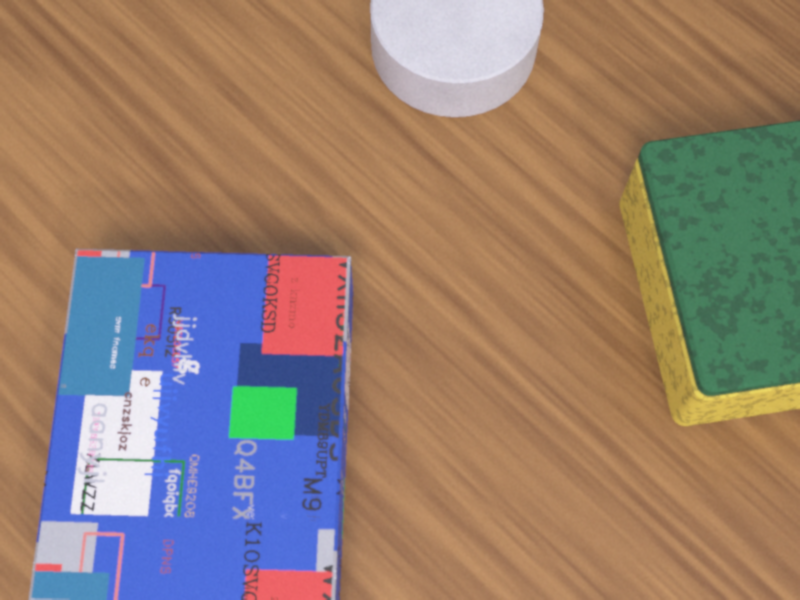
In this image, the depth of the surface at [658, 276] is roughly thirteen inches.
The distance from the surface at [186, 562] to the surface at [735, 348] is six inches.
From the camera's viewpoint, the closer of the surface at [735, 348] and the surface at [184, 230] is the surface at [735, 348].
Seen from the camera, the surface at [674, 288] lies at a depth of twelve inches.
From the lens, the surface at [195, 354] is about twelve inches away.
